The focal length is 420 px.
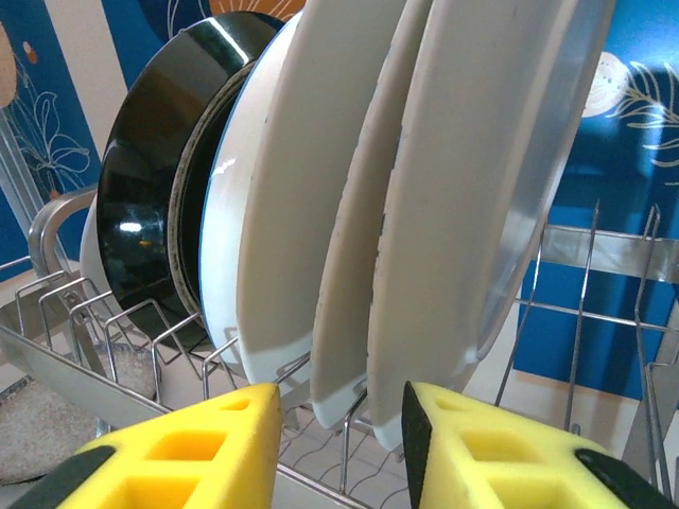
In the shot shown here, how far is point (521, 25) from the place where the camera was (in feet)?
0.270

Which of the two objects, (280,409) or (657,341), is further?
(657,341)

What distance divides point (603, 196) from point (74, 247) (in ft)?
3.077

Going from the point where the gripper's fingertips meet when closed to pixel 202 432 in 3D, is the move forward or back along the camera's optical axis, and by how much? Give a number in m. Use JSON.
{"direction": "back", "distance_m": 0.023}

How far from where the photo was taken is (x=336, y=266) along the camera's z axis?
0.085 m

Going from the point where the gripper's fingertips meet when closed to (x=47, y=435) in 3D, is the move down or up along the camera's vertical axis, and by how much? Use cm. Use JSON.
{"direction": "down", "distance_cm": 22.9}

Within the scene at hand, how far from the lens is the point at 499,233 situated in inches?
4.16

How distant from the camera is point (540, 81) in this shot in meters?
0.093

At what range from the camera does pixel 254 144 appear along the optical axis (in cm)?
13.5

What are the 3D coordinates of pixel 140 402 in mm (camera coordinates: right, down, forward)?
(-81, 61, 170)

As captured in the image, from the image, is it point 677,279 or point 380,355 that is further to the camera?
point 677,279

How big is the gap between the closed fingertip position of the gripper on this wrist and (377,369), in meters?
0.011

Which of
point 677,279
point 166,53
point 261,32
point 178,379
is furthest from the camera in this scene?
point 178,379

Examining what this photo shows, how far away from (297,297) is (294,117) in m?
0.046

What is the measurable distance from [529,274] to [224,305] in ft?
1.150

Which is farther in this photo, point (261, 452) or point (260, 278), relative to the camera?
point (260, 278)

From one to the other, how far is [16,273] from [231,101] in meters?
0.923

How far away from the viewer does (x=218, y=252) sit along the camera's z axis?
14.2 centimetres

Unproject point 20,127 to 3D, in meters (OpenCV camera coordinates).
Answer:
(-0.589, -0.236, 0.768)

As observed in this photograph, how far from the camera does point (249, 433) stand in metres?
0.068

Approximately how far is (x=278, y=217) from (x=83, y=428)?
0.673m

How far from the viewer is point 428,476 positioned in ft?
0.235

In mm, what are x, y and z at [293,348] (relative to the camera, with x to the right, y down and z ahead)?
(-13, 27, 121)

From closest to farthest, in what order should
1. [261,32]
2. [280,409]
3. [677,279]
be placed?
[280,409] < [261,32] < [677,279]

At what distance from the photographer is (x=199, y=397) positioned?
2.193 ft

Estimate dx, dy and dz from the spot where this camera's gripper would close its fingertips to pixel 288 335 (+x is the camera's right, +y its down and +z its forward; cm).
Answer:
(-1.5, -1.1, 2.2)

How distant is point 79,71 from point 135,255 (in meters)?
0.600
